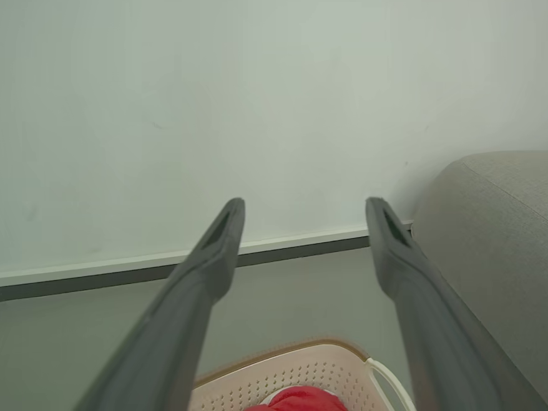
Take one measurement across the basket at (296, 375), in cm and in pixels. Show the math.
Physical size ≈ 22.9 cm
Edge pixels: (208, 375), (394, 375)
Size in the image = 394 − 208 = 186 px
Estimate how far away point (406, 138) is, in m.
0.66
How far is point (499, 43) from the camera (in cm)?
61.0
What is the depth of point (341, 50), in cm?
51.3
